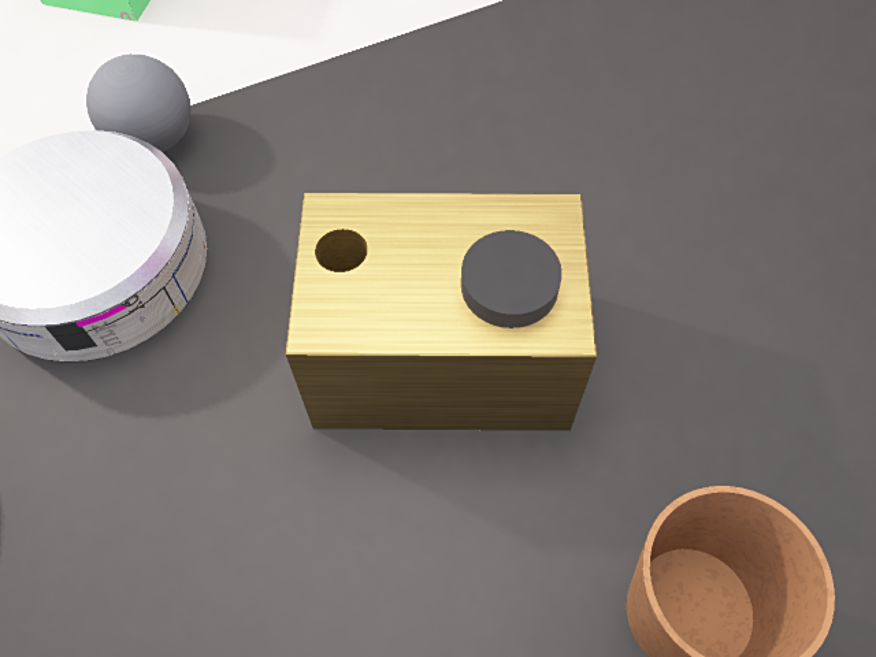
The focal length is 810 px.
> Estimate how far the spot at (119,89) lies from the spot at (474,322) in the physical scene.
175 millimetres.
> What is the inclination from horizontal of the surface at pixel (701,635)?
0 degrees.
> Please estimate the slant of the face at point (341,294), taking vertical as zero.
90 degrees.
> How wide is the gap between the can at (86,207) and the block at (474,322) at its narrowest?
46 millimetres.
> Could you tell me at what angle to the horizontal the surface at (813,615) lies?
84 degrees.
